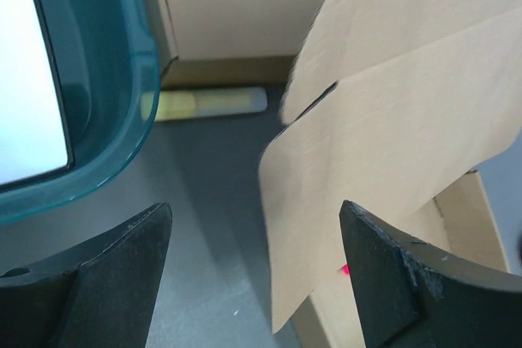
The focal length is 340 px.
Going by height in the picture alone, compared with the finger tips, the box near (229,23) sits higher.
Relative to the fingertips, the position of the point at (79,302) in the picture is lower.
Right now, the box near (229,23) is 16.9 cm from the gripper tips.
